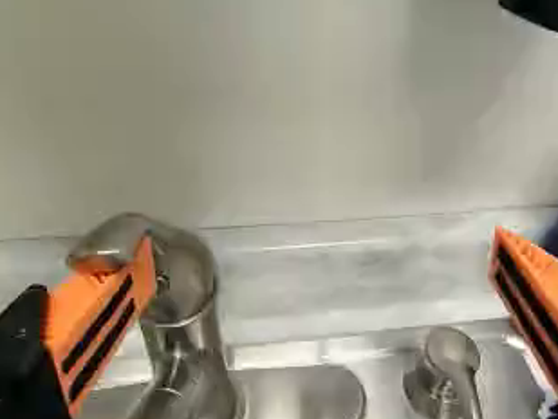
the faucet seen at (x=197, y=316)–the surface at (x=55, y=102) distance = 165 mm.
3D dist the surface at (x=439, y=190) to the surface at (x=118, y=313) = 294 mm.
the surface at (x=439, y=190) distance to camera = 376 mm.
